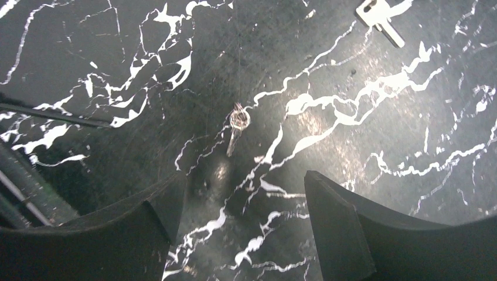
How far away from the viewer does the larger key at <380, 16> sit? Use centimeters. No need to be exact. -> roughly 18 centimeters
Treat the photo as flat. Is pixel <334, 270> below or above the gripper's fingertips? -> below
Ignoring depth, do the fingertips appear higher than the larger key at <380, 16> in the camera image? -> no
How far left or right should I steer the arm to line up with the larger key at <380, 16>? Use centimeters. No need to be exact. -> right 10 centimeters
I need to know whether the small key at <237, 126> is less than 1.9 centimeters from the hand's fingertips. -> no
